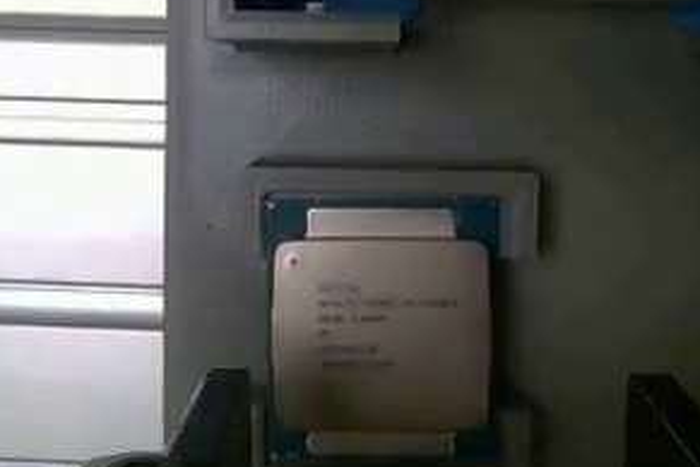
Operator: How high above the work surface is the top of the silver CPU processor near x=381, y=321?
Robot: 0.016m
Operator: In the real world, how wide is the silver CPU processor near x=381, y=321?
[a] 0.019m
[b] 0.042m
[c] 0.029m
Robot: [b] 0.042m
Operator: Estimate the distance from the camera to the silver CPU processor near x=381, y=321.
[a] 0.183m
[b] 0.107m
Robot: [a] 0.183m
